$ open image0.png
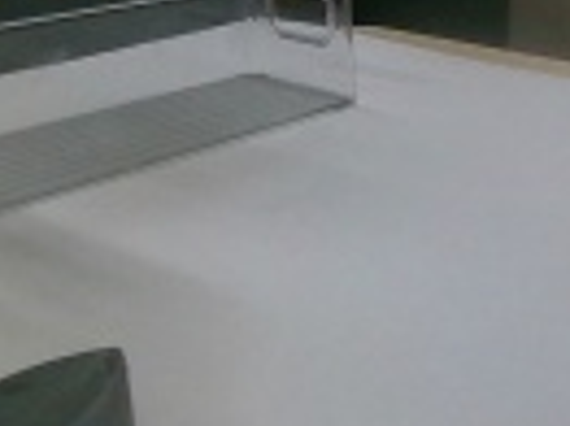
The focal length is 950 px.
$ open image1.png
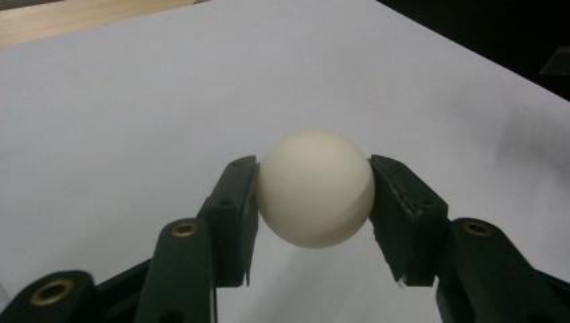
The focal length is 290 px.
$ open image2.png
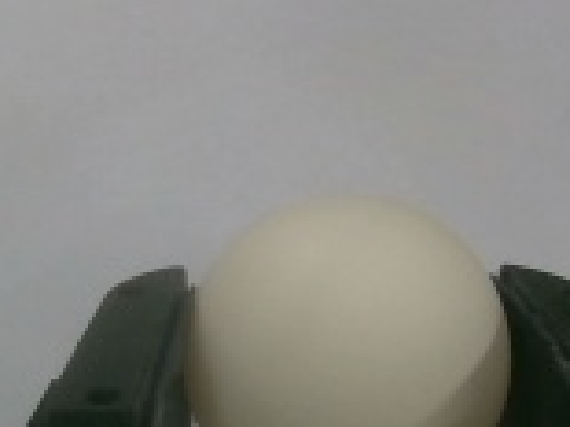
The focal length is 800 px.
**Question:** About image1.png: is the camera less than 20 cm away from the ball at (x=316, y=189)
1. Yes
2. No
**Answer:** 1

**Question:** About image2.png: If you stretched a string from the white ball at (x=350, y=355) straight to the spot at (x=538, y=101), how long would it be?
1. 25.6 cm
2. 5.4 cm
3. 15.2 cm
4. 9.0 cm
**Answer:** 1

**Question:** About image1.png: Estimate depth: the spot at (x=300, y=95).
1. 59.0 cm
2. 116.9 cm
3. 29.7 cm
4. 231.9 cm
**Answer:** 3

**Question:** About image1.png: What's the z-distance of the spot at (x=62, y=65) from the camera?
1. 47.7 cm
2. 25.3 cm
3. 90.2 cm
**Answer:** 2

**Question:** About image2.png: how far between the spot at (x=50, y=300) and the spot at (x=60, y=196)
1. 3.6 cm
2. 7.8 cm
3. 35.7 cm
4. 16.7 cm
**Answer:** 1

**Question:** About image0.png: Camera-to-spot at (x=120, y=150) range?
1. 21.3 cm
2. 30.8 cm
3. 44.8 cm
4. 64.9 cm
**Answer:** 3

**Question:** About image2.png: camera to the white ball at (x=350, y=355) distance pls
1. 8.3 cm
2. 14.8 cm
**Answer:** 1

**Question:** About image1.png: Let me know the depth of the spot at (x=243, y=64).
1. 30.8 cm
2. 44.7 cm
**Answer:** 1

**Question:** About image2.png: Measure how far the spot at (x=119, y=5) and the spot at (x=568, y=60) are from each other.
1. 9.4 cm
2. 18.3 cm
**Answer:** 2

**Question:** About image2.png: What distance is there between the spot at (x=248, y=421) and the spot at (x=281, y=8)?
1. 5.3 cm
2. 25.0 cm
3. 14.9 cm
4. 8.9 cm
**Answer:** 2

